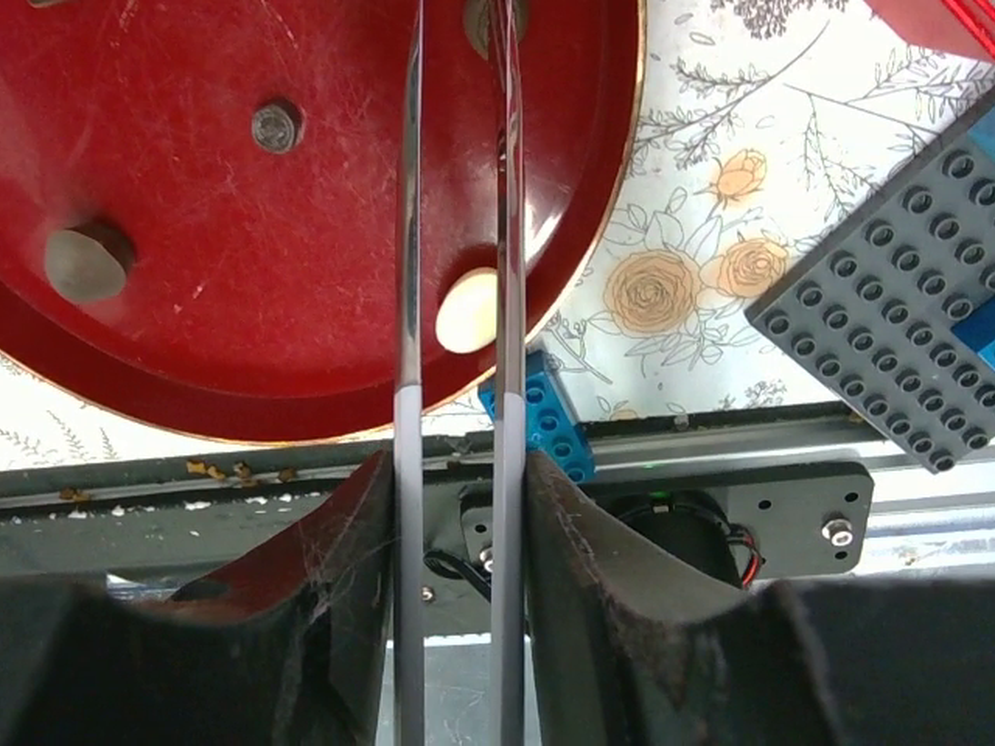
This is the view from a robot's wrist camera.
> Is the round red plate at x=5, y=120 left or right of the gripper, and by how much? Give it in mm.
177 mm left.
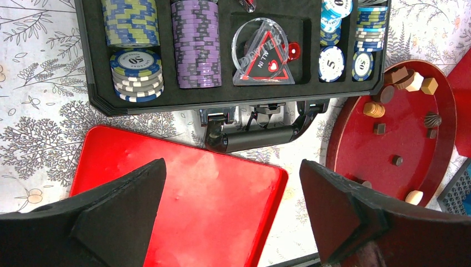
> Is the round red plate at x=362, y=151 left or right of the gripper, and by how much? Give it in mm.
209 mm right.
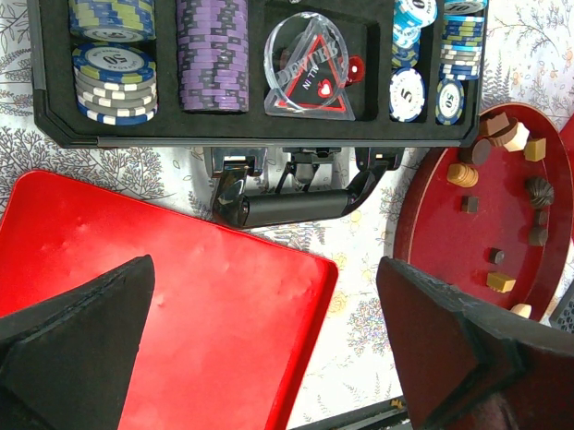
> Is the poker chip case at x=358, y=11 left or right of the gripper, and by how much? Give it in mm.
59 mm right.
